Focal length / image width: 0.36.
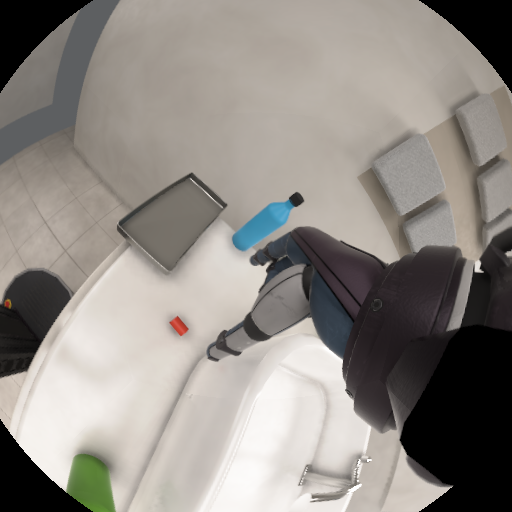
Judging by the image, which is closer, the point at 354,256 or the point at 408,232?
the point at 354,256

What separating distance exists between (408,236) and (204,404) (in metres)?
0.861

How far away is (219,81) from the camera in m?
0.473

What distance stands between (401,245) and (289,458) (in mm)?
962

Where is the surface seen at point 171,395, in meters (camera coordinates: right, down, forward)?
(-0.150, 0.248, 0.234)

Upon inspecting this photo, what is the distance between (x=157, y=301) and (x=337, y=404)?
597 mm

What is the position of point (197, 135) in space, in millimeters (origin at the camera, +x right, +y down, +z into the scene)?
(-260, -535, 661)

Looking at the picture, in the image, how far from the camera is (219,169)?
75.4cm

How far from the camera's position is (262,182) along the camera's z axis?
0.742 m

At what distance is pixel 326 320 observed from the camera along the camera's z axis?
0.059m

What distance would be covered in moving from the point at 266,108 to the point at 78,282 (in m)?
1.311

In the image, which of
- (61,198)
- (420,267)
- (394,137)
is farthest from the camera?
(61,198)

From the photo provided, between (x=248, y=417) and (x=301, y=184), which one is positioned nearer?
(x=248, y=417)

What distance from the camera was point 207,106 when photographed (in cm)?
55.9

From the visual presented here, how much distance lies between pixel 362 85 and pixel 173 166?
0.917 m

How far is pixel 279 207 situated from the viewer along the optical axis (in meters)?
0.391

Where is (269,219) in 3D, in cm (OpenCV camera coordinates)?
(3.0, -8.2, 40.3)

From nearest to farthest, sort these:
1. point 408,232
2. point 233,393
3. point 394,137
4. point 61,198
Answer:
1. point 233,393
2. point 394,137
3. point 408,232
4. point 61,198

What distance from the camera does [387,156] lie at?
438mm

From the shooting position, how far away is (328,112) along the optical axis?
46.9 cm

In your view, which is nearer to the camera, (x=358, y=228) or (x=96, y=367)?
(x=96, y=367)

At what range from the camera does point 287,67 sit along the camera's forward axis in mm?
387

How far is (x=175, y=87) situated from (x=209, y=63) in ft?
0.639
